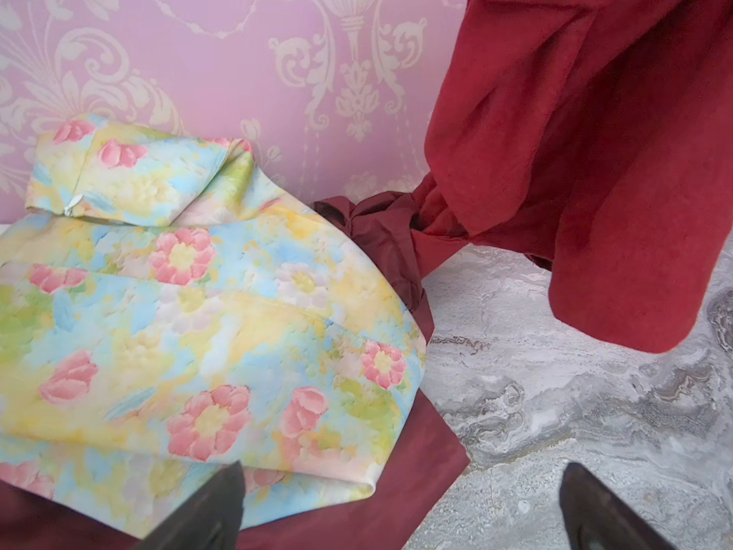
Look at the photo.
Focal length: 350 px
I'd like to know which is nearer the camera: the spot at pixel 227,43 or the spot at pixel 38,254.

spot at pixel 38,254

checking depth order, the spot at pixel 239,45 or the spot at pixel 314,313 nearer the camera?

spot at pixel 314,313

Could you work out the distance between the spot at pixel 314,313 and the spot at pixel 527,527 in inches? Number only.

10.2

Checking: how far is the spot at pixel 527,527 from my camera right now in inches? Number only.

11.5

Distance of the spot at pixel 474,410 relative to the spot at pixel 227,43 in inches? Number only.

16.7

